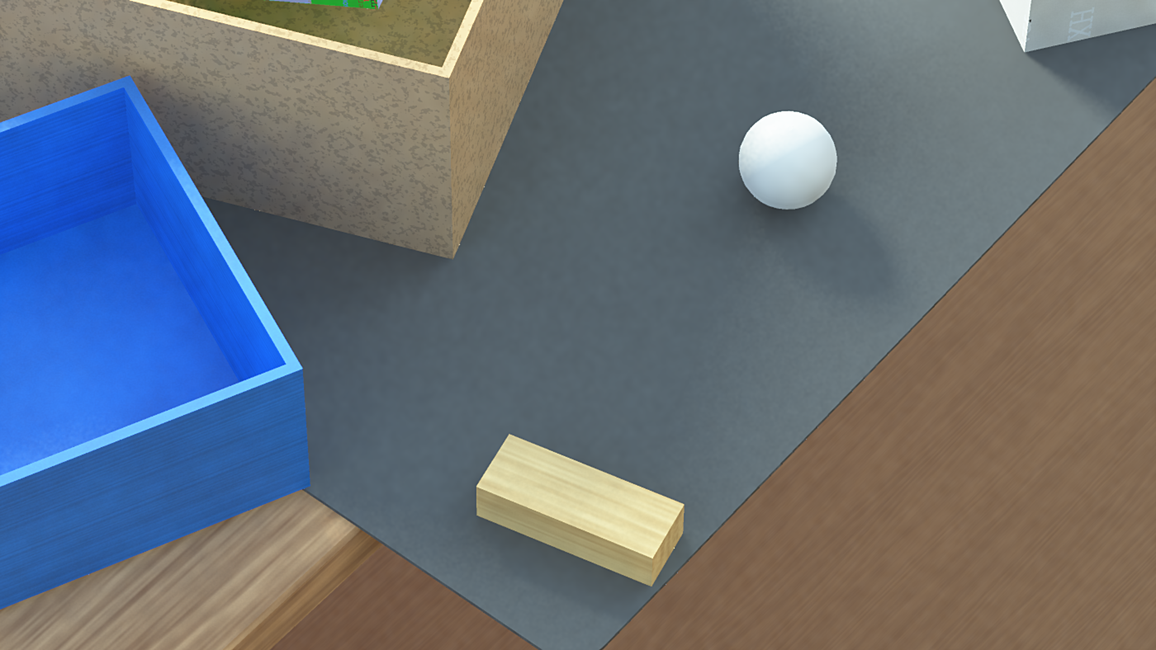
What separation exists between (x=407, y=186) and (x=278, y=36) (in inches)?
3.75

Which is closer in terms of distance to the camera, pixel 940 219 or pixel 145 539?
pixel 145 539

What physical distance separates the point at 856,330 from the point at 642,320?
0.092 meters

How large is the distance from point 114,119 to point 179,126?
0.034 meters

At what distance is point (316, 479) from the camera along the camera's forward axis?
1.887 metres

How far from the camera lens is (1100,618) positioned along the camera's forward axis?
8.564ft

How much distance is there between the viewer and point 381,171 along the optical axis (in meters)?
1.928

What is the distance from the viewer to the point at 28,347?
192.5cm

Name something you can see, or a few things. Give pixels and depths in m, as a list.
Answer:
- block (580, 510): 1.853 m

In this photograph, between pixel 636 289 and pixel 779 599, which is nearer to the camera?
pixel 636 289

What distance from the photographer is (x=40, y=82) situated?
6.409 ft

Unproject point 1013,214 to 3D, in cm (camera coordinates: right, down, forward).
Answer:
(19.1, -4.9, 197.9)

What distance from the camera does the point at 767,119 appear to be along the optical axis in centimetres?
196.1

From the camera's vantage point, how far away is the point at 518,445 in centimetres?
187.4

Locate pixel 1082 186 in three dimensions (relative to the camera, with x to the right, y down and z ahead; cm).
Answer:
(31.4, -8.7, 281.0)

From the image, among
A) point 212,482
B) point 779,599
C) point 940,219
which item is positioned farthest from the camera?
point 779,599

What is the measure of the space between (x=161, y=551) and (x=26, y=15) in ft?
0.789

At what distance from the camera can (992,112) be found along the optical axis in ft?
6.610
